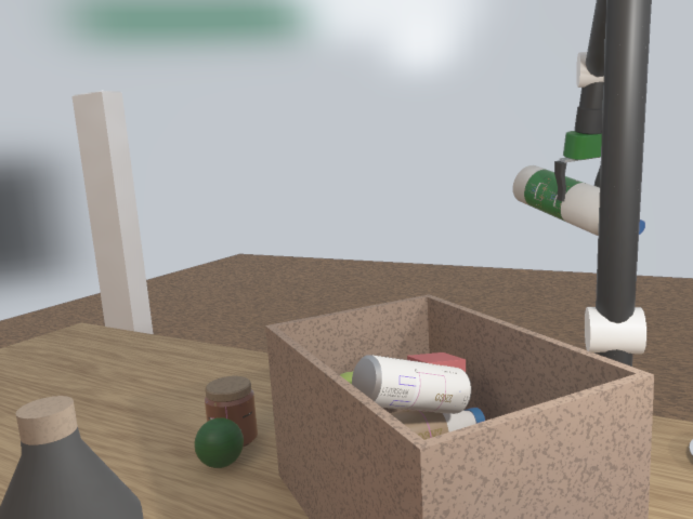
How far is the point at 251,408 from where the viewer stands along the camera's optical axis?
91.0cm

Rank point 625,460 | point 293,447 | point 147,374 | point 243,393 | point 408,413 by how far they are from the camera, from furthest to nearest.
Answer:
point 147,374 > point 243,393 > point 293,447 > point 408,413 > point 625,460

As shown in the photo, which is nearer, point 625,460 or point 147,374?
point 625,460

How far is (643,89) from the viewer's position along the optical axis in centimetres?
71.7

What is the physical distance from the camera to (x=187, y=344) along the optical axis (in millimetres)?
1420

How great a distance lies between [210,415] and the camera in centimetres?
89.5

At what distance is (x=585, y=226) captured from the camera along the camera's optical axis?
1149 millimetres

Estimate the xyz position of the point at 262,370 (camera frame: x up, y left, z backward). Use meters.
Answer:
(-0.232, 0.175, -1.223)

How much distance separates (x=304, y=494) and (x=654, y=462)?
478 mm

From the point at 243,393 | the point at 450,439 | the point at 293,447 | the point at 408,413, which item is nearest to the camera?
the point at 450,439

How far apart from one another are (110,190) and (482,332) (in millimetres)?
1373

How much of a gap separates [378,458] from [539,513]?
5.83 inches

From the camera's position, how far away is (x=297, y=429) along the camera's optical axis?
2.355 ft

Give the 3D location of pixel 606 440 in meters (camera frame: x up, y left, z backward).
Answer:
(-0.166, -0.238, -0.536)

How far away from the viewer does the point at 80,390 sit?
1.173 meters

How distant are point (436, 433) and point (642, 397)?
0.746 ft

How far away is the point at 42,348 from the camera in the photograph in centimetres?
145.6

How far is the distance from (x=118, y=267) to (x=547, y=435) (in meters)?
1.590

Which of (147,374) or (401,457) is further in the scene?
(147,374)

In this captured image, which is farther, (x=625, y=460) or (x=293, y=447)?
(x=293, y=447)

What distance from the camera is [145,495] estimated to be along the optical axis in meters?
0.794

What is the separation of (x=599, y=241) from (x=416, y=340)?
0.291 m

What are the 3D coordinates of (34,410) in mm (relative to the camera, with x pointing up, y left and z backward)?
(-87, 179, -336)
